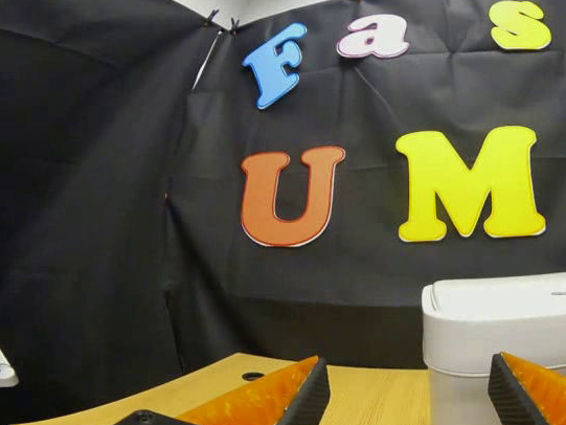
* **range to the spot at (x=249, y=7) (m):** 1.322
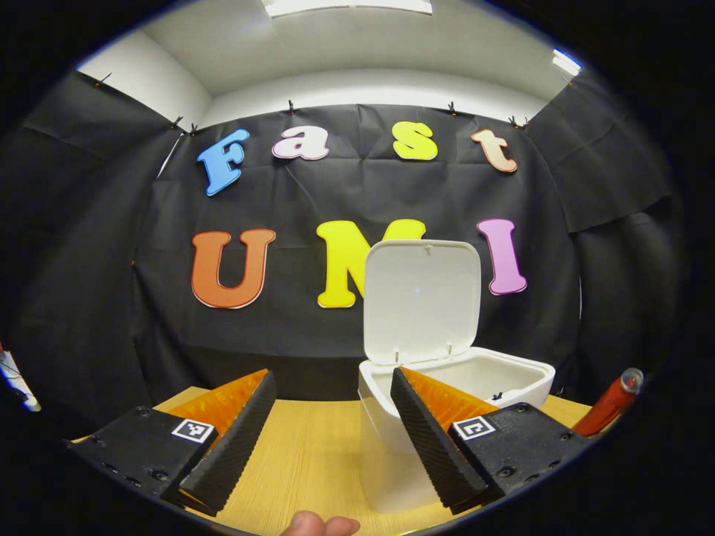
* **range to the spot at (x=287, y=220) (m):** 0.725
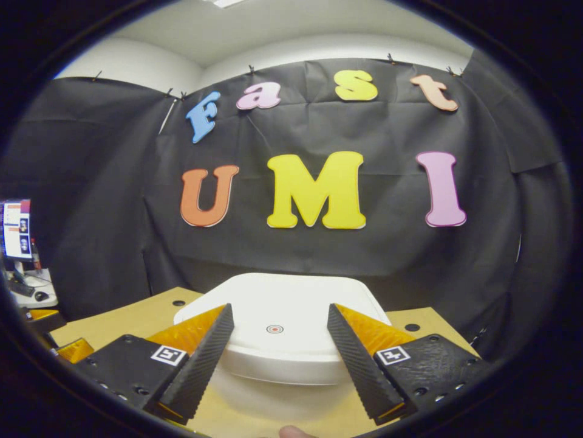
* **range to the spot at (x=381, y=358) (m):** 0.059
